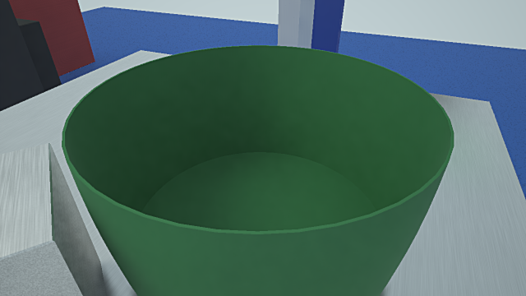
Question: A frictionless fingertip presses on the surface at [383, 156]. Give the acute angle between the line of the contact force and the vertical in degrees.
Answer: about 84°

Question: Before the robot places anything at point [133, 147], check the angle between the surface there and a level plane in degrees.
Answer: about 85°

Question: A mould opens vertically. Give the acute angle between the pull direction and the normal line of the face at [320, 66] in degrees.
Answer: about 89°

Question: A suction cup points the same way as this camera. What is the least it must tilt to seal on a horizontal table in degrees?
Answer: about 56°

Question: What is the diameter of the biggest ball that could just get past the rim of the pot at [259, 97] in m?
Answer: about 0.25 m

